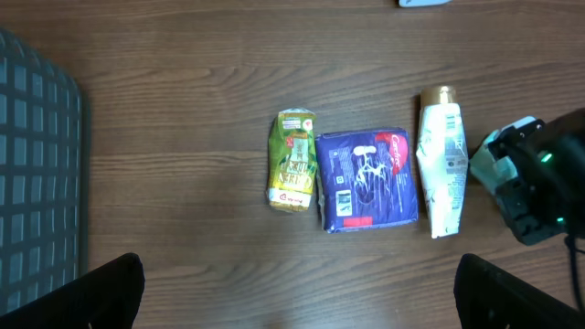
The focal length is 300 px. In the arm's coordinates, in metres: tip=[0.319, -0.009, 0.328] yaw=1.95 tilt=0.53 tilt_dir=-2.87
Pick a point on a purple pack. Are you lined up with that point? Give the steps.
Purple pack: pixel (366, 185)
Spot straight below the gripper: (277, 206)
Error right in the image ≈ 0.112 m
Error up in the image ≈ 0.027 m
Image right, in the arm's axes = (cos(yaw), sin(yaw)) = (cos(1.95), sin(1.95)) = (-0.370, 0.929)
Image up, in the arm's axes = (-sin(yaw), cos(yaw)) = (-0.929, -0.370)
Move = error right × image right + error up × image up = 0.112 × (-0.370, 0.929) + 0.027 × (-0.929, -0.370) = (-0.067, 0.094) m
New position = tip + move = (0.319, -0.009) + (-0.067, 0.094) = (0.252, 0.085) m
Length of the move = √((-0.067)² + 0.094²) = 0.115 m
Lined up (within 0.02 m)? 0.115 ≥ 0.02, so no
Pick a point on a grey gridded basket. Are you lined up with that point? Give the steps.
Grey gridded basket: pixel (43, 110)
Spot straight below the gripper: (277, 206)
Error right in the image ≈ -0.251 m
Error up in the image ≈ 0.103 m
Image right, in the arm's axes = (cos(yaw), sin(yaw)) = (cos(1.95), sin(1.95)) = (-0.370, 0.929)
Image up, in the arm's axes = (-sin(yaw), cos(yaw)) = (-0.929, -0.370)
Move = error right × image right + error up × image up = -0.251 × (-0.370, 0.929) + 0.103 × (-0.929, -0.370) = (-0.003, -0.271) m
New position = tip + move = (0.319, -0.009) + (-0.003, -0.271) = (0.316, -0.280) m
Length of the move = √((-0.003)² + (-0.271)²) = 0.271 m
Lined up (within 0.02 m)? 0.271 ≥ 0.02, so no
